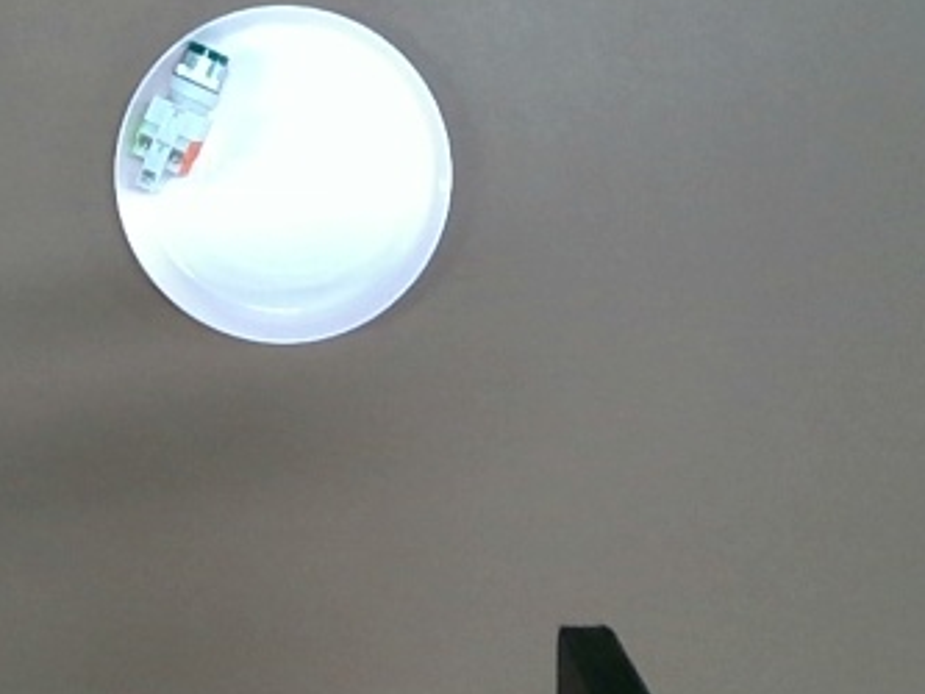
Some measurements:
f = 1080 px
The arm's lateral step to align the jaws with the plate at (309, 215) is 1.4 cm right.
From the lens, the plate is about 60.2 cm away.
